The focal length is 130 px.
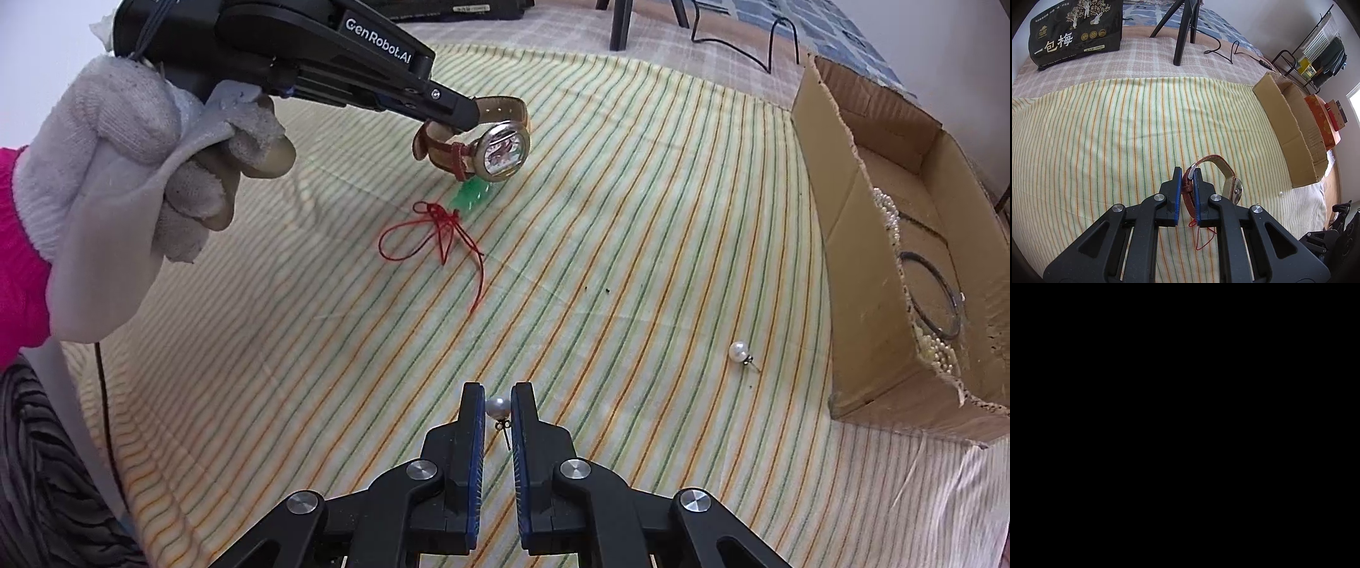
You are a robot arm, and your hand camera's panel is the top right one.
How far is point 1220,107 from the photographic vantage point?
214 millimetres

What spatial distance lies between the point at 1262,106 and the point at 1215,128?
0.155 metres

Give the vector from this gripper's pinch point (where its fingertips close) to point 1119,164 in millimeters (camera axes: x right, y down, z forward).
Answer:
(-74, -5, 3)

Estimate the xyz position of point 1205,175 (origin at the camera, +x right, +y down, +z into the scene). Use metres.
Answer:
(0.023, 0.046, 0.159)

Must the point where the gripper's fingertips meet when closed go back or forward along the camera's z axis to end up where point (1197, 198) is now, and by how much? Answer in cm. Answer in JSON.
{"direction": "back", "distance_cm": 5.4}

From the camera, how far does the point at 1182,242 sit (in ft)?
0.385

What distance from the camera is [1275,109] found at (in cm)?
22.4

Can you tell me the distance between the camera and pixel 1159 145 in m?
0.157

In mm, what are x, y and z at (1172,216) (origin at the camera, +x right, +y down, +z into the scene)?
(-7, 43, 63)

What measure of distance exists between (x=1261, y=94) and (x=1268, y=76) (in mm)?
47

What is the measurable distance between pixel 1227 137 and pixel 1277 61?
2.298m

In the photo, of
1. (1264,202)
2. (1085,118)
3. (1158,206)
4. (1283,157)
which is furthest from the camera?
(1283,157)

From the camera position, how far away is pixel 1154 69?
0.691 feet

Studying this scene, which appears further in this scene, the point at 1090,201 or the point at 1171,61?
the point at 1171,61

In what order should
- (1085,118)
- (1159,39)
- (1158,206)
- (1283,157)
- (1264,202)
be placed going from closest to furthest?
(1158,206) → (1085,118) → (1264,202) → (1283,157) → (1159,39)

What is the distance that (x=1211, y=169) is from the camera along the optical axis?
0.164 meters

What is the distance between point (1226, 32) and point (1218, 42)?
1.006 ft

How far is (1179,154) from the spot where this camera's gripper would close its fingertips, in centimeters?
3.4

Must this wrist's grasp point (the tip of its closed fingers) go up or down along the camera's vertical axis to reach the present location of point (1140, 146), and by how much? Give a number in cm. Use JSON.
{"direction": "up", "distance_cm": 2.4}

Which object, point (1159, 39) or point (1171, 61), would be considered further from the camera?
point (1159, 39)

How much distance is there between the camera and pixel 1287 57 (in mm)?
1280

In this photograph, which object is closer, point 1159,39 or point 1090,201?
point 1090,201

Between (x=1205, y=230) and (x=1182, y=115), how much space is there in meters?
0.152

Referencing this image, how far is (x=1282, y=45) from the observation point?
127.4 centimetres

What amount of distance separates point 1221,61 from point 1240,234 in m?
0.354

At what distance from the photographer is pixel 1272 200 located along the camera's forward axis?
172mm

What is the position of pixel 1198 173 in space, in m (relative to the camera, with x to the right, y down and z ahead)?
(0.009, 0.030, 0.109)
